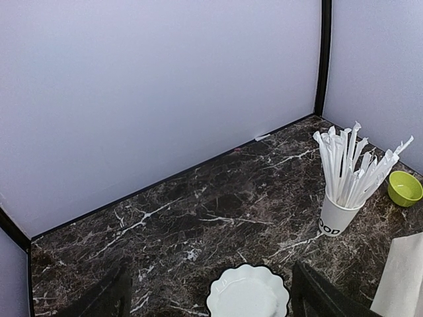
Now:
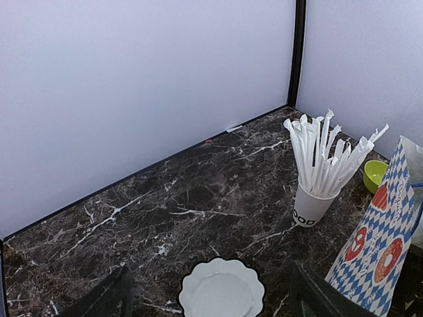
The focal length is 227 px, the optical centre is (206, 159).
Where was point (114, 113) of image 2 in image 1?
[146, 120]
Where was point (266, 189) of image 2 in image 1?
[293, 198]
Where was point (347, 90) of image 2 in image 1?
[373, 100]
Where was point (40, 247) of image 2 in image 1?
[69, 248]
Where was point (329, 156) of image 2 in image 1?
[356, 168]
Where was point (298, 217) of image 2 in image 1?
[324, 226]
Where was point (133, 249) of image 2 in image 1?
[162, 253]
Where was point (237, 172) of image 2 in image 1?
[265, 180]
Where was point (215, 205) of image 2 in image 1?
[243, 213]
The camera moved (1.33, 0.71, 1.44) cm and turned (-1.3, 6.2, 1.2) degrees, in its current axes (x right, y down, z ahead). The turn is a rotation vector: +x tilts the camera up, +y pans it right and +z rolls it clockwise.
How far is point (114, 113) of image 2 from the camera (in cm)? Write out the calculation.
Same point in image 1: (146, 120)
Lens distortion: too large to triangulate
Depth by eye ~ 51.1 cm
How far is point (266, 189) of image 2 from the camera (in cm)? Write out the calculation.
Same point in image 1: (293, 198)
Lens distortion: too large to triangulate
Depth by eye ~ 54.0 cm
